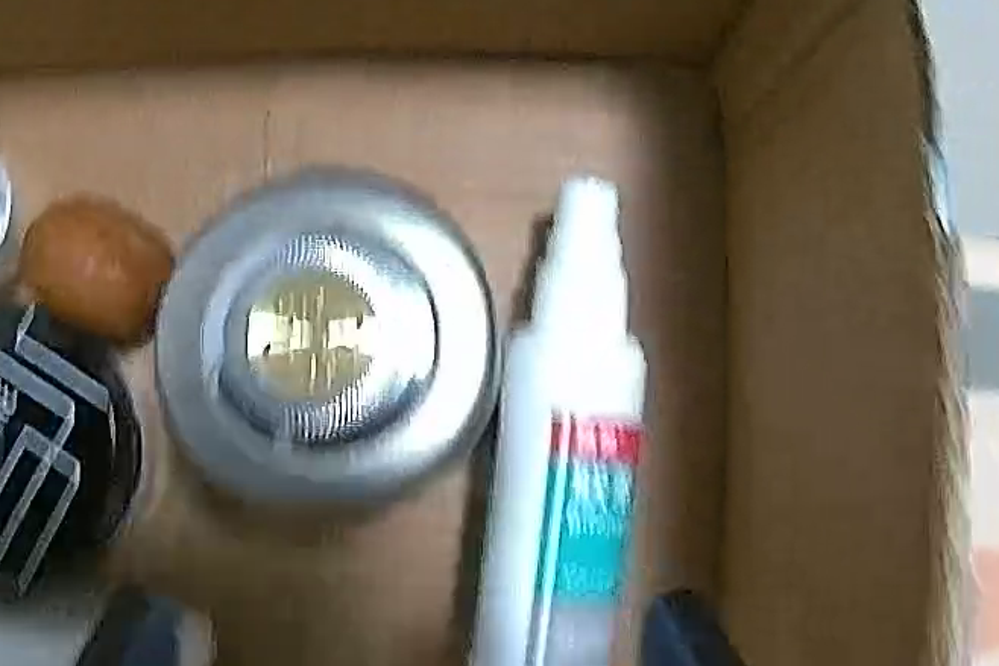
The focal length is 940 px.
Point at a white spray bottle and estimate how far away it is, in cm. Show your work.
Pixel: (577, 378)
Opposite edges: (495, 468), (633, 485)
Span in the image = sqrt((633 - 495)**2 + (485 - 468)**2) = 139 px
Real span ~ 2.8 cm
Depth = focal length * real span / span in the image = 940 * 2.8 / 139 = 18.9 cm
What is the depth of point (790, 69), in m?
0.16
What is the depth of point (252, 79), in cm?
21.8
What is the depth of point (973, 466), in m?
0.21
